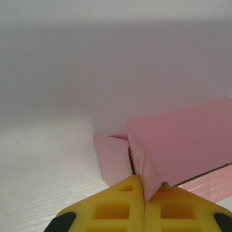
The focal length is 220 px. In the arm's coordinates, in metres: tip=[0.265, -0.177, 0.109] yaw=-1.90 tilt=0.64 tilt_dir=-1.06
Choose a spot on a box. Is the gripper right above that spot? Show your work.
Box: pixel (220, 130)
Going straight down, the gripper lands at: (112, 162)
Offset right in the picture ≈ 0.026 m
Offset up in the picture ≈ 0.025 m
Picture right, in the arm's axes = (cos(yaw), sin(yaw)) = (cos(-1.90), sin(-1.90)) = (-0.323, -0.946)
Picture up, in the arm's axes = (-sin(yaw), cos(yaw)) = (0.946, -0.323)
Move = offset right × picture right + offset up × picture up = 0.026 × (-0.323, -0.946) + 0.025 × (0.946, -0.323) = (0.015, -0.033) m
Goal = tip + move = (0.265, -0.177) + (0.015, -0.033) = (0.280, -0.210) m
Length of the move = √(0.015² + (-0.033)²) = 0.036 m
Lined up (within 0.02 m)? 0.036 ≥ 0.02, so no
